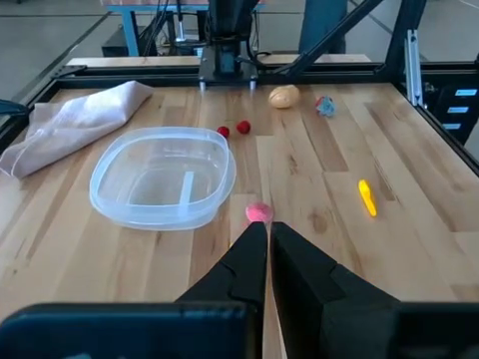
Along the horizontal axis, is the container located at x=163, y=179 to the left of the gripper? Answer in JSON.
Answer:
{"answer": true}
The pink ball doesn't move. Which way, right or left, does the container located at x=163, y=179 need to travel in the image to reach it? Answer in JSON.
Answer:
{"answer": "right"}
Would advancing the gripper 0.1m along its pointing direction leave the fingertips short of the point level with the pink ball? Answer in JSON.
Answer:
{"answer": true}
